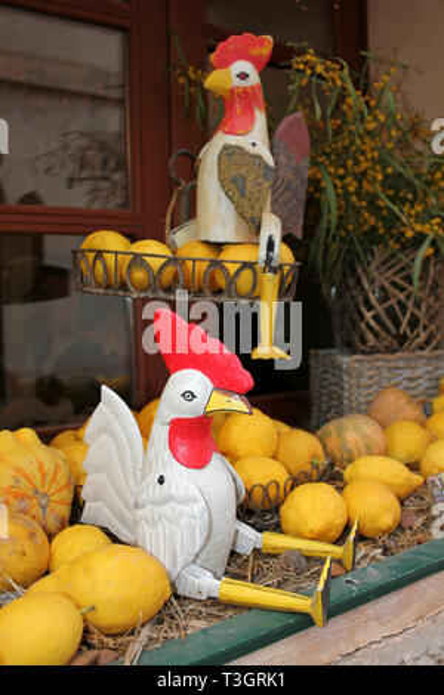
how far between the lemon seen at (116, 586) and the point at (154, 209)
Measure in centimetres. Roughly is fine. 68cm
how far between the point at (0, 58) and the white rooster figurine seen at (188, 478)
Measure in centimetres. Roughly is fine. 66cm
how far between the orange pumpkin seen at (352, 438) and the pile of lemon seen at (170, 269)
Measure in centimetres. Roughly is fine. 33cm
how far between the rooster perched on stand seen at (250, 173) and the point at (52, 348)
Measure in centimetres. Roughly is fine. 44cm
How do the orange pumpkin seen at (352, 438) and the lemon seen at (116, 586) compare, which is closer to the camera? the lemon
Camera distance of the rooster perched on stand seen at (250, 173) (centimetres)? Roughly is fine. 103cm
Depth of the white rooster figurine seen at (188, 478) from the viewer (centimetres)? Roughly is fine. 86cm
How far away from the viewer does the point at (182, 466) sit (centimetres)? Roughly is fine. 87cm
